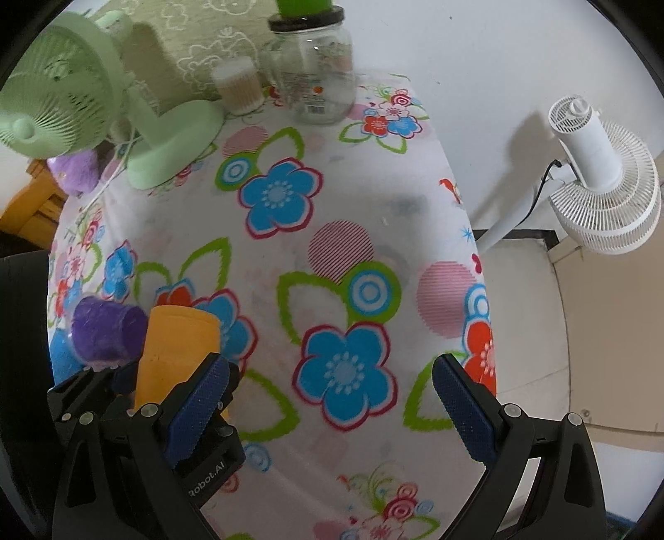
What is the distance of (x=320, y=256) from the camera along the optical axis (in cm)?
21.4

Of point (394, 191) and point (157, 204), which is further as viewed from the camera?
point (157, 204)

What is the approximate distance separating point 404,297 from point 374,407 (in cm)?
9.0

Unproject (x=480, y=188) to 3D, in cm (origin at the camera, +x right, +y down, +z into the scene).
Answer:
(42.7, -27.0, 60.0)

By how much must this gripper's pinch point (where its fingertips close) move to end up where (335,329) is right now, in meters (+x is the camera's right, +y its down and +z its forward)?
(0.003, -0.001, 0.068)

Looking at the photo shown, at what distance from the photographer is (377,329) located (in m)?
0.19

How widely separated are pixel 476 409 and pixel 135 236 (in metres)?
0.36

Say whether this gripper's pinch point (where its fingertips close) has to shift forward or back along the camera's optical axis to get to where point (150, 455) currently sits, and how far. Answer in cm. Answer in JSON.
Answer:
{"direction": "back", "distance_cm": 8.5}

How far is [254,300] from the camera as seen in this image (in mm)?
210

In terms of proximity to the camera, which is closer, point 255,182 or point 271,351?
point 271,351

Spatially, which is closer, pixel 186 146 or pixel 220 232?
pixel 220 232

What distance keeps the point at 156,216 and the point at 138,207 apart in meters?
0.05

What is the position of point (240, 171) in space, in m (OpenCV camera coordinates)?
(-0.099, -0.125, 0.252)

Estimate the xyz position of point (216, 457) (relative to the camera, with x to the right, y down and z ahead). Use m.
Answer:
(-0.046, 0.070, 0.078)

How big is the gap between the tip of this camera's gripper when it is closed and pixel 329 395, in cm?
7.3

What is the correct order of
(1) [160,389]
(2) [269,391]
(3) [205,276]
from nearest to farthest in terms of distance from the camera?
(1) [160,389]
(2) [269,391]
(3) [205,276]

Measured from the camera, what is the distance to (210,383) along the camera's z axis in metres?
0.09

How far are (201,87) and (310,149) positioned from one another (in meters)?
0.26

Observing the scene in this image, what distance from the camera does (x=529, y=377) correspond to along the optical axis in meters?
0.79

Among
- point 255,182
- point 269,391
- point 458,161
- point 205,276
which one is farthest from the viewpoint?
point 458,161

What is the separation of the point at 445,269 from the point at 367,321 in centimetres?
8.1

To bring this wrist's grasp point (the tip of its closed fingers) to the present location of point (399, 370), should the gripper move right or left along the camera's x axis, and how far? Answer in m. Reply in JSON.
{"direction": "right", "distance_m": 0.052}

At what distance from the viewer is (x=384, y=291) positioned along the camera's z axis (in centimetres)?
20.2

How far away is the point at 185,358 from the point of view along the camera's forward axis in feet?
0.44

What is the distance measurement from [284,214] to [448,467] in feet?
0.88

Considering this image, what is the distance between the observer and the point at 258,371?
0.634 ft

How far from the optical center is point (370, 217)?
22.1 centimetres
